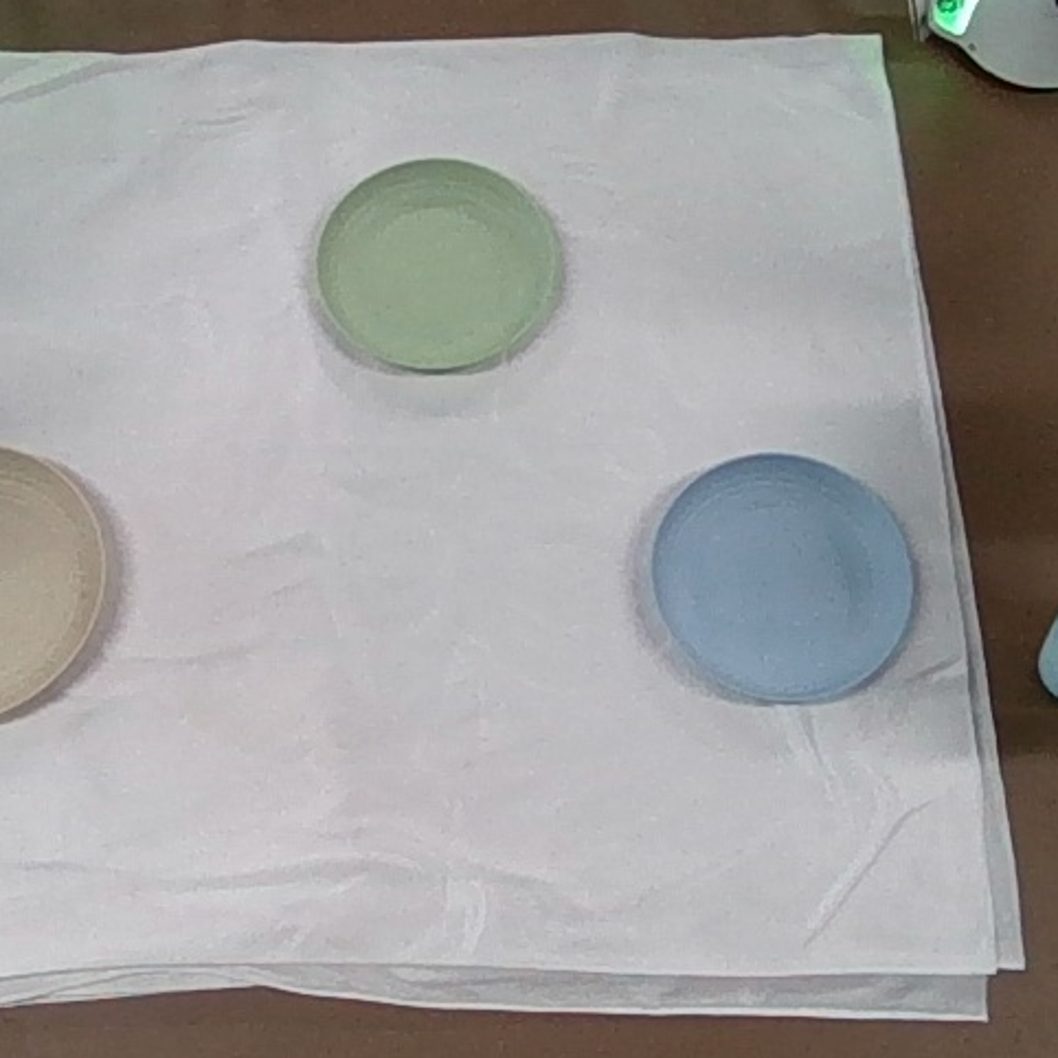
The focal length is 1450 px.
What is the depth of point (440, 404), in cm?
117.0
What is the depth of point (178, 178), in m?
1.243
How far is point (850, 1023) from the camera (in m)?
1.008
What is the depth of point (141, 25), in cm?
131.3
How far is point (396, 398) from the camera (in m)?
1.175
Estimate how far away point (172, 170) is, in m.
1.244
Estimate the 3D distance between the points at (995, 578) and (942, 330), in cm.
21.5
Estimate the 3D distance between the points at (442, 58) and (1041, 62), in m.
0.519
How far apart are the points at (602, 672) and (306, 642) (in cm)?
22.6
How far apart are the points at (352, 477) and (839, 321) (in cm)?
42.3
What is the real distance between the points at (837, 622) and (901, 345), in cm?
24.9
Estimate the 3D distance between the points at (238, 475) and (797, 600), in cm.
44.6
